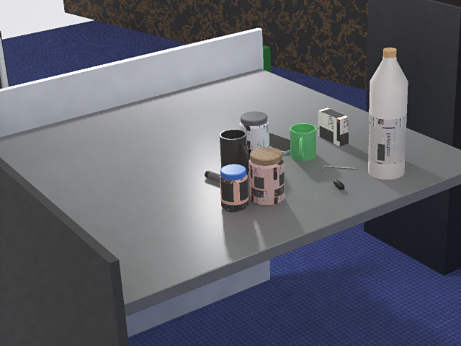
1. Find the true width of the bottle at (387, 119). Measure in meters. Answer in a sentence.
For the bottle at (387, 119), the width is 0.09 m.
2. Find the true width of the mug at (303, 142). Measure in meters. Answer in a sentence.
For the mug at (303, 142), the width is 0.06 m.
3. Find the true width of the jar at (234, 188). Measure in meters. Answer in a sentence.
For the jar at (234, 188), the width is 0.06 m.
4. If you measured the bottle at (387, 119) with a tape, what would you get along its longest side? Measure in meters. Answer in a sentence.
In real life, the bottle at (387, 119) is about 0.32 m long.
